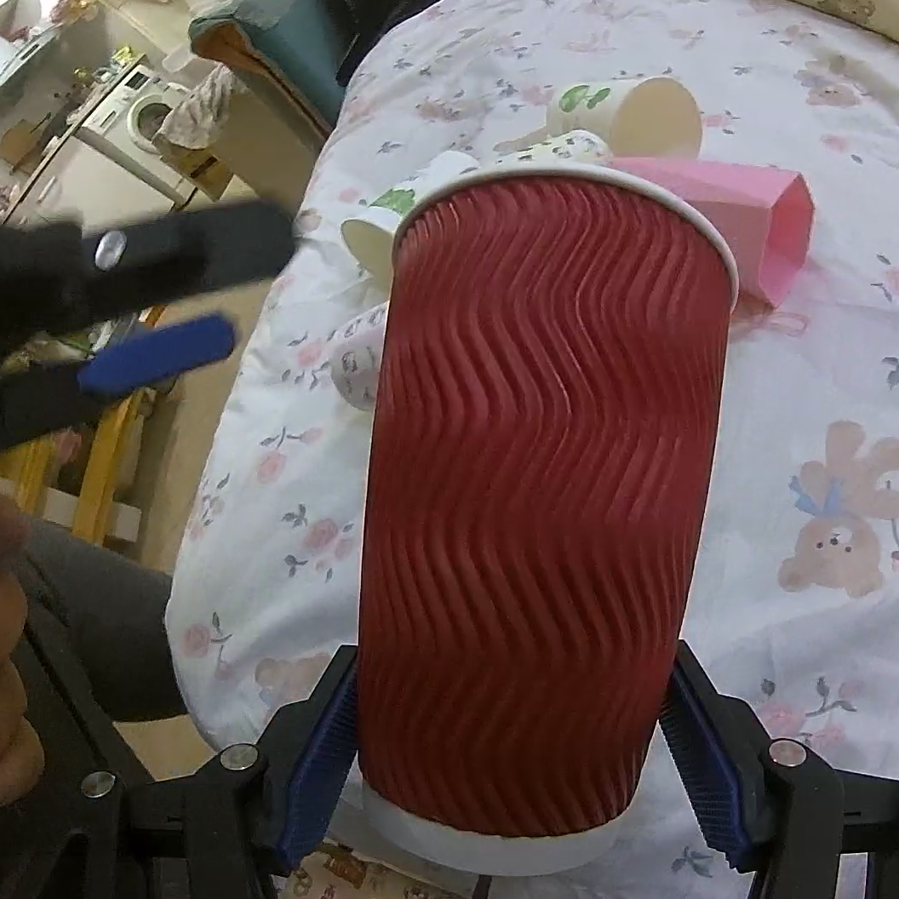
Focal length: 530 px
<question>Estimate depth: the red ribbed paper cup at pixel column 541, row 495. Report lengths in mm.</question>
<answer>Approximately 80 millimetres.</answer>
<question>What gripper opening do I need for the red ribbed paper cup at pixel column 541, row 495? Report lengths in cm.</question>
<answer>The red ribbed paper cup at pixel column 541, row 495: about 6.1 centimetres.</answer>
